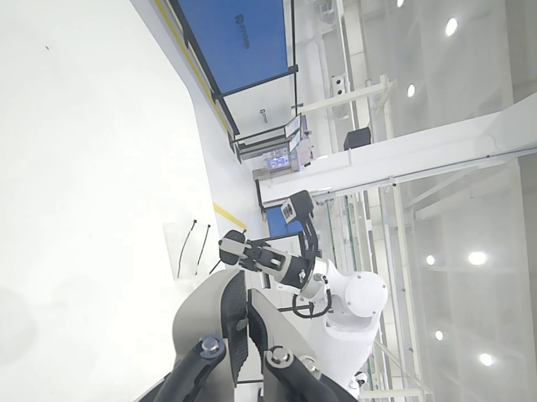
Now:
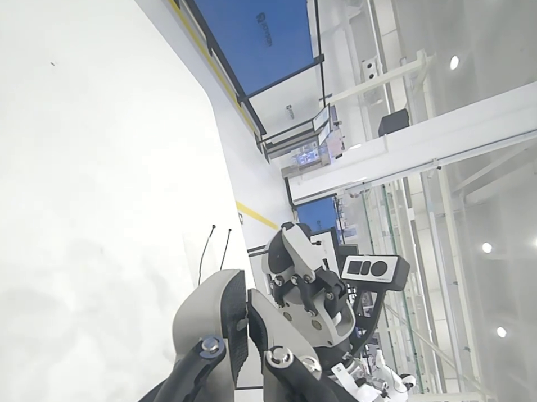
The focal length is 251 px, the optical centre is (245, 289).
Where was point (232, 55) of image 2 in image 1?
[209, 52]
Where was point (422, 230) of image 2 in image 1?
[377, 240]
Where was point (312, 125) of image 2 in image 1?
[284, 132]
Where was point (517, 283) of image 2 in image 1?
[453, 292]
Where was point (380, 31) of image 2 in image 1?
[349, 50]
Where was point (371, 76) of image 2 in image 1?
[339, 92]
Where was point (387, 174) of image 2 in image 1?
[350, 186]
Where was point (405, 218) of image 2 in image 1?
[363, 228]
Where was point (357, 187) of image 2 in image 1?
[322, 196]
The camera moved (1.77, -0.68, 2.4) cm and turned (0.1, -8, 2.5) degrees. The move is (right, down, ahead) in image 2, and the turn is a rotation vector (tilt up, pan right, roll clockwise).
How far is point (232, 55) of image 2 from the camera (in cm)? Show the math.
Match in image 1: (209, 52)
Lens distortion: small
Corrected for the turn = (209, 52) rotated by (-0.1, 8, -2.5) degrees = (234, 57)
Disparity in x = 234 − 232 = 2 px, too small to triangulate
Estimated depth ≈ 219.6 cm
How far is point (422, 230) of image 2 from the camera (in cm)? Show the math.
Match in image 1: (377, 240)
Lens distortion: small
Corrected for the turn = (377, 240) rotated by (-0.1, 8, -2.5) degrees = (423, 229)
Disparity in x = 423 − 422 = 1 px, too small to triangulate
Estimated depth ≈ 469.7 cm
